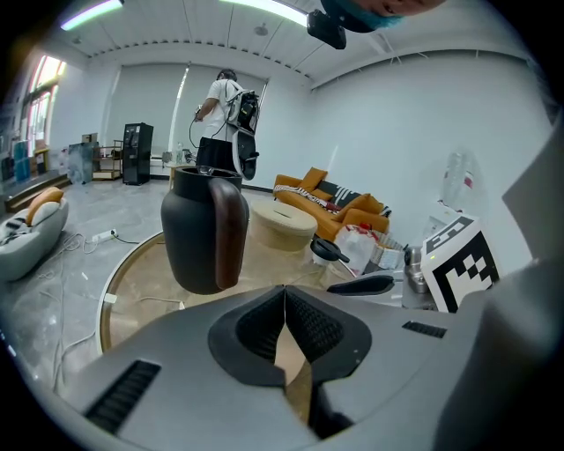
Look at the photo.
From the lens, pixel (345, 172) is about 1.90 m away.
Between pixel (278, 119) and pixel (373, 168), the nearer to the camera turns out to be pixel (373, 168).
Pixel (186, 121) sits 2.02 m from the camera.
The camera sees pixel (292, 100) at a depth of 2.39 m.
